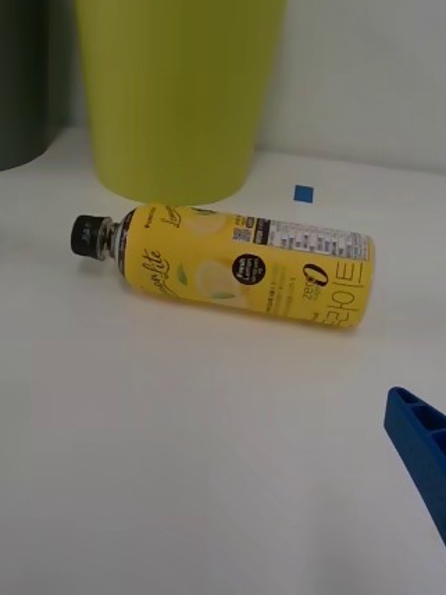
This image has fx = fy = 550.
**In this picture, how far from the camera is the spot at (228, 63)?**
16.8 inches.

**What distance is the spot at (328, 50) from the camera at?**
22.4 inches.

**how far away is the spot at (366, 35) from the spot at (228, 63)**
8.3 inches.

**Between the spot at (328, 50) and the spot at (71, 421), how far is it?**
18.5 inches.

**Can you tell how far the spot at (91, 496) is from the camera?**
10.4 inches.

